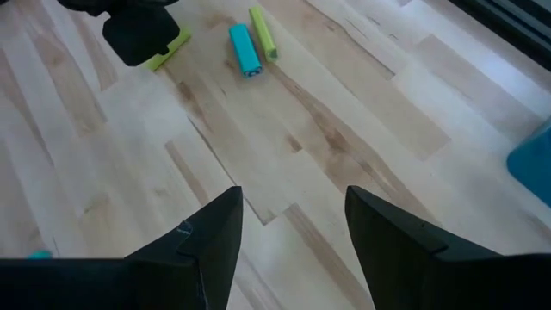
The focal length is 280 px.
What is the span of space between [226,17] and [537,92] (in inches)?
15.47

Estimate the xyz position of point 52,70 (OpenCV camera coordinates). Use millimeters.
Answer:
(-330, -123, 411)

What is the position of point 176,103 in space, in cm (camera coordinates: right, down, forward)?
(-12.8, -6.4, 36.4)

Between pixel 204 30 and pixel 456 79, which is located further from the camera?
pixel 204 30

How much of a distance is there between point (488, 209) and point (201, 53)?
0.385 m

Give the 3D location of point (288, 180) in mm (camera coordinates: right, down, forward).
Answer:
(16, 30, 314)

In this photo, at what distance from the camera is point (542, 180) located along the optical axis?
0.254 meters

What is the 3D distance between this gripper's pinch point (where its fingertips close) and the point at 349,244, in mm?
202

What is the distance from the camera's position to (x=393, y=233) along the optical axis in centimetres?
7.4

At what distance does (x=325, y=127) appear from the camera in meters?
0.328

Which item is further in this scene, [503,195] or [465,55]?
[465,55]

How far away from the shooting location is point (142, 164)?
343mm

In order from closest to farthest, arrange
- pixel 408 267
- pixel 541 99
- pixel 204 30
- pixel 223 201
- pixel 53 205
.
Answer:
pixel 408 267, pixel 223 201, pixel 541 99, pixel 53 205, pixel 204 30

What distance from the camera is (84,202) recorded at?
1.104ft

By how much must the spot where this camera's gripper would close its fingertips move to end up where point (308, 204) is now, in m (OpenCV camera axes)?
(0.026, 0.037, 0.193)

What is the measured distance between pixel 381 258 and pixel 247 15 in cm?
39.5

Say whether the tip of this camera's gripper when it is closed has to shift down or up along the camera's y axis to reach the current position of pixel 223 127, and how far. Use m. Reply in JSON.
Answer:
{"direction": "up", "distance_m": 0.051}

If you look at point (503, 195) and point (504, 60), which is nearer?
point (503, 195)

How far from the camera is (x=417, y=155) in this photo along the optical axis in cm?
30.4

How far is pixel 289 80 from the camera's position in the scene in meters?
0.353

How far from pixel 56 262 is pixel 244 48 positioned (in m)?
0.354

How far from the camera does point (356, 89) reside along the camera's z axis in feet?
1.108

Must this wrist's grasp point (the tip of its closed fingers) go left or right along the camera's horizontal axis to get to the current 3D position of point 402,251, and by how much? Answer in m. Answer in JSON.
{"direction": "right", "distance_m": 0.022}

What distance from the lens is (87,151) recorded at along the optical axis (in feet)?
1.177

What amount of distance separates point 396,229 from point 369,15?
37.0 centimetres

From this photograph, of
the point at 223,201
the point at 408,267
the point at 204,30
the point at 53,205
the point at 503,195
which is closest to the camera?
the point at 408,267
